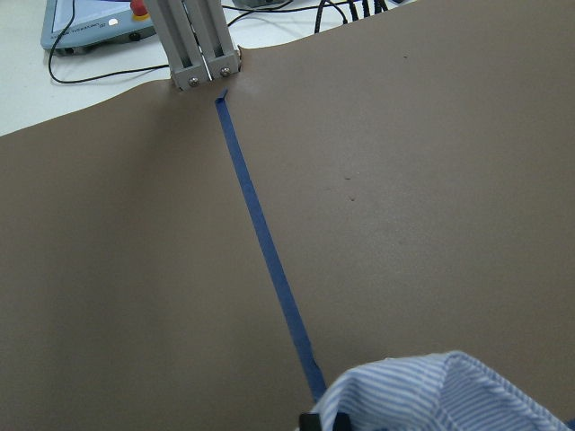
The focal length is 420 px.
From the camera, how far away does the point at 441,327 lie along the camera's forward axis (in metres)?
0.258

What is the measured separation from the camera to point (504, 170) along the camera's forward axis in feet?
1.035

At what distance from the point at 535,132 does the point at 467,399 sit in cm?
23.6

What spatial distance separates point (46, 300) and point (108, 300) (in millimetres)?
50

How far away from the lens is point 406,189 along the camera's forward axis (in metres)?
0.319

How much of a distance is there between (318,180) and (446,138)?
0.111 metres

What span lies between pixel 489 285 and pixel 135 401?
0.236 meters

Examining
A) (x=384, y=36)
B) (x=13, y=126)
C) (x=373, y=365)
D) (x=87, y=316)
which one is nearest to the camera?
(x=373, y=365)

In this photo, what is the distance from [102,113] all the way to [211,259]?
21.8cm

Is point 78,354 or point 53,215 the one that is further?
point 53,215

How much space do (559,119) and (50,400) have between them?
1.399ft

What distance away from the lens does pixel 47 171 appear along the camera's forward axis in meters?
0.386

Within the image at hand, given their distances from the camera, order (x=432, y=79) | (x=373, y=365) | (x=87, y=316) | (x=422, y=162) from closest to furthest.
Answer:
(x=373, y=365)
(x=87, y=316)
(x=422, y=162)
(x=432, y=79)

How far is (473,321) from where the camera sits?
257mm

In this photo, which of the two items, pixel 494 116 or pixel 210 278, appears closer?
pixel 210 278

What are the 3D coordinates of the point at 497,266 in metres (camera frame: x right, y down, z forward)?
(0.138, 0.034, 0.274)

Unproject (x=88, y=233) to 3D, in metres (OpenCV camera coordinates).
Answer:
(-0.163, 0.016, 0.338)

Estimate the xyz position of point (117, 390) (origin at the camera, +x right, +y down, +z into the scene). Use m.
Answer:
(-0.109, 0.113, 0.265)

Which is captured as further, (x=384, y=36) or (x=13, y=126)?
(x=13, y=126)

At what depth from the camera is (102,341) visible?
0.934ft

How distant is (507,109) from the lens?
349mm

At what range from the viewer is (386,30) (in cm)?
43.0

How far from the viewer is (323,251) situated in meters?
0.298
